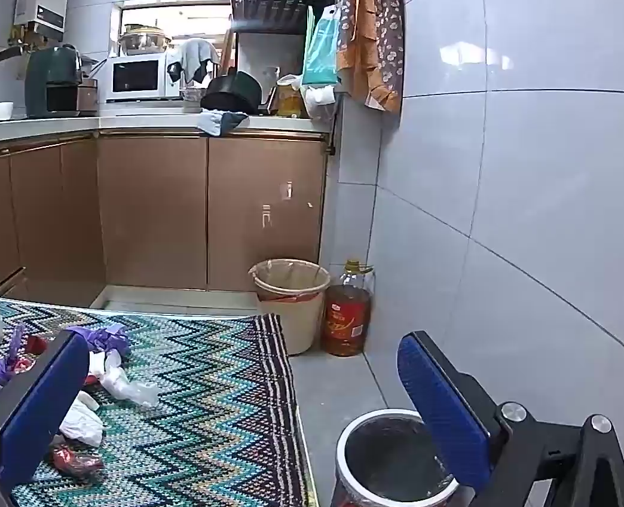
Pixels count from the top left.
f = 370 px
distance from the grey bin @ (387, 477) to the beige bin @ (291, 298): 642 mm
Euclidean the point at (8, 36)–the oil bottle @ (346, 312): 1929 mm
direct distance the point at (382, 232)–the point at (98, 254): 1098 mm
